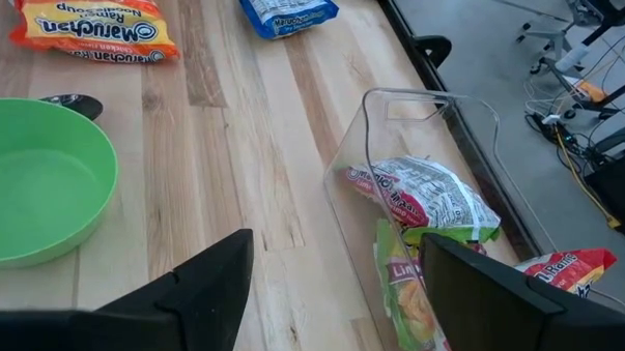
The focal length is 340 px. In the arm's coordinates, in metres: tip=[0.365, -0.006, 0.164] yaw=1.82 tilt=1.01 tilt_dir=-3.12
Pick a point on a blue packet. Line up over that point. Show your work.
Blue packet: pixel (280, 17)
Going straight down, the gripper lands at: (236, 344)
Gap right in the picture ≈ 0.000 m
Gap up in the picture ≈ 0.373 m
Picture right, in the arm's axes = (cos(yaw), sin(yaw)) = (cos(1.82), sin(1.82)) = (-0.247, 0.969)
Picture up, in the arm's axes = (-sin(yaw), cos(yaw)) = (-0.969, -0.247)
Move = gap right * picture right + gap up * picture up = 0.000 * (-0.247, 0.969) + 0.373 * (-0.969, -0.247) = (-0.361, -0.092) m
Goal = tip + move = (0.365, -0.006) + (-0.361, -0.092) = (0.004, -0.098) m
Distance to move = sqrt((-0.361)^2 + (-0.092)^2) = 0.373 m
Lined up already (within 0.02 m)? 0.373 >= 0.02, so no
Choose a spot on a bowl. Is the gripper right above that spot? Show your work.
Bowl: pixel (45, 153)
Going straight down, the gripper lands at: (236, 344)
Gap right in the picture ≈ -0.168 m
Gap up in the picture ≈ 0.123 m
Picture right, in the arm's axes = (cos(yaw), sin(yaw)) = (cos(1.82), sin(1.82)) = (-0.247, 0.969)
Picture up, in the arm's axes = (-sin(yaw), cos(yaw)) = (-0.969, -0.247)
Move = gap right * picture right + gap up * picture up = -0.168 * (-0.247, 0.969) + 0.123 * (-0.969, -0.247) = (-0.078, -0.193) m
Goal = tip + move = (0.365, -0.006) + (-0.078, -0.193) = (0.287, -0.199) m
Distance to move = sqrt((-0.078)^2 + (-0.193)^2) = 0.208 m
Lined up (within 0.02 m)? 0.208 >= 0.02, so no
